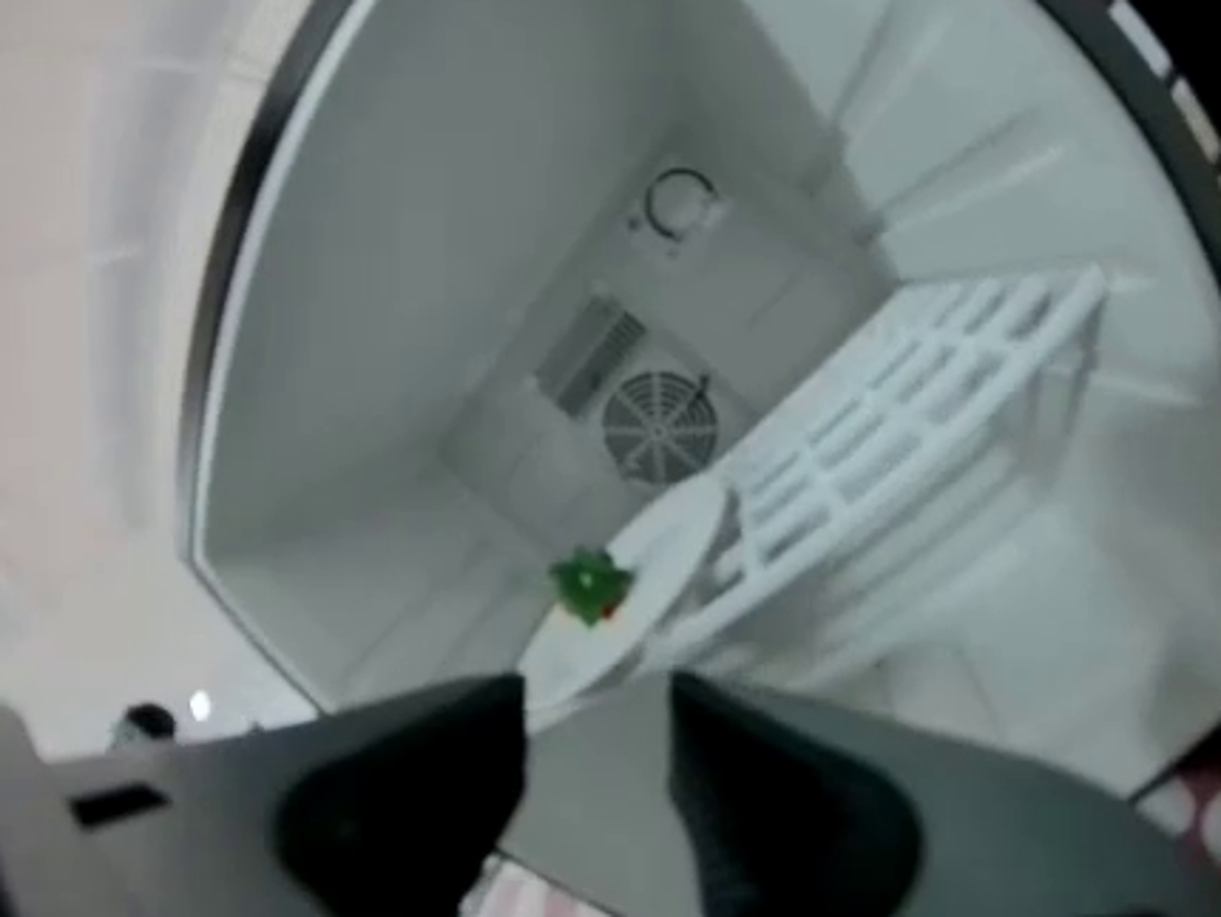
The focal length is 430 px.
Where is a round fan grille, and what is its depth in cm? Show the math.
Location: (657, 430)
Endpoints: (605, 445), (713, 409)
Size in pixels = √((713 - 605)² + (445 - 409)²) = 114 px
Actual size ≈ 7.9 cm
Distance from the camera = focal length × actual size / size in pixels = 430 × 7.9 / 114 = 29.8 cm
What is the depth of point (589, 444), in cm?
32.1
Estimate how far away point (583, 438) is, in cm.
32.0
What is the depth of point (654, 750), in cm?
31.1
